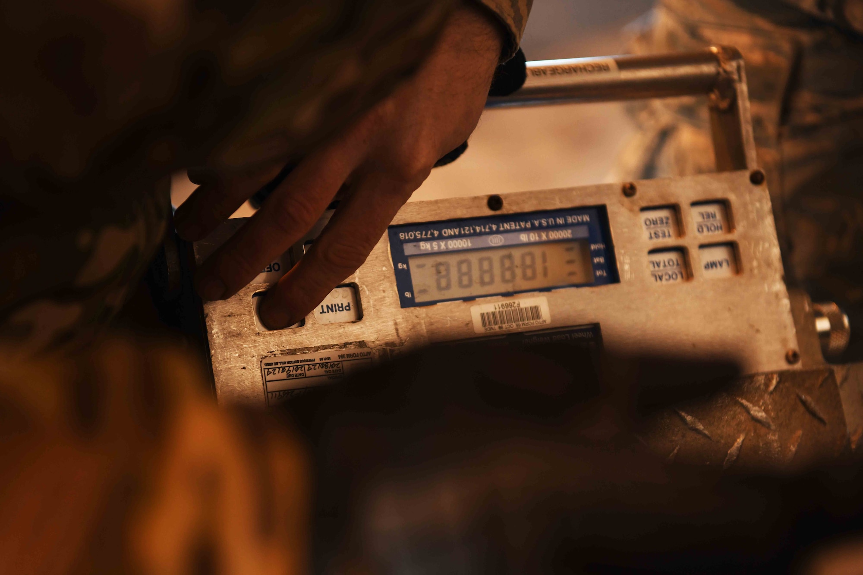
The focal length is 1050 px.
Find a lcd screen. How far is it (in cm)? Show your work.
Position in the image: (500, 269)
Opposite edges: (412, 278), (588, 261)
Size in the image = sqrt((588 - 412)^2 + (278 - 261)^2) = 177 px
True size ≈ 7.9 cm
Depth = focal length * true size / size in the image = 1050 * 7.9 / 177 = 46.9 cm
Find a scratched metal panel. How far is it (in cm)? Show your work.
Position in the image: (618, 309)
Opposite edges: (209, 331), (778, 266)
Size in the image = sqrt((778 - 209)^2 + (331 - 266)^2) = 573 px
True size ≈ 25.9 cm
Depth = focal length * true size / size in the image = 1050 * 25.9 / 573 = 47.5 cm
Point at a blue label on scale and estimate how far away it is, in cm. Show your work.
Position in the image: (500, 256)
Opposite edges: (393, 266), (609, 245)
Size in the image = sqrt((609 - 393)^2 + (266 - 245)^2) = 217 px
True size ≈ 9.7 cm
Depth = focal length * true size / size in the image = 1050 * 9.7 / 217 = 46.9 cm
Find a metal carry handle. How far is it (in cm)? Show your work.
Position in the image: (654, 83)
Opposite edges: (488, 98), (747, 106)
Size in the image = sqrt((747 - 488)^2 + (106 - 98)^2) = 259 px
True size ≈ 12.8 cm
Depth = focal length * true size / size in the image = 1050 * 12.8 / 259 = 51.9 cm
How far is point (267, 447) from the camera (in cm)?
28.3
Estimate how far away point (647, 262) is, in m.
0.482
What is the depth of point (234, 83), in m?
0.290
